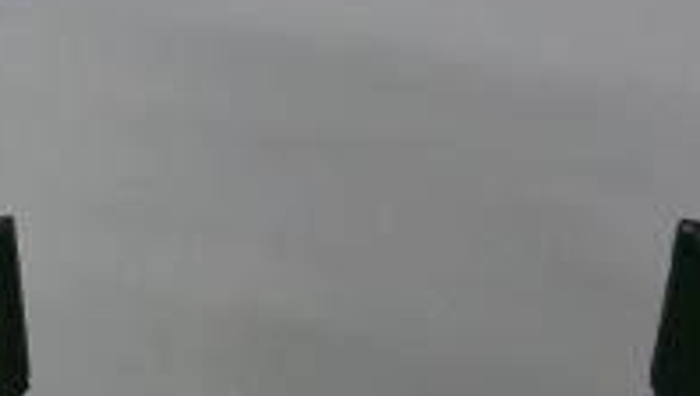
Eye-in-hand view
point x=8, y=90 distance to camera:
15 centimetres
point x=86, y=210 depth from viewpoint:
14 centimetres
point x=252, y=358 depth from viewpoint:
13 centimetres
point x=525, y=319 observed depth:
13 centimetres
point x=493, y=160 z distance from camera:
15 centimetres
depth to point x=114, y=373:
12 centimetres
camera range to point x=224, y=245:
14 centimetres
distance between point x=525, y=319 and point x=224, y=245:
5 centimetres
